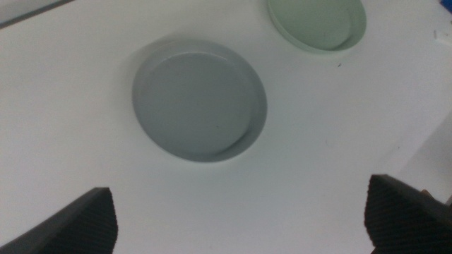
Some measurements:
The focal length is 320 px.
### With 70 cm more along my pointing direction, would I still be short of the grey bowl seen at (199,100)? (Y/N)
N

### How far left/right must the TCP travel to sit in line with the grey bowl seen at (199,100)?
Around 1.6 in to the left.

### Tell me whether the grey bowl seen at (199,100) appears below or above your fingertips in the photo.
In the photo, the grey bowl seen at (199,100) is above the fingertips.

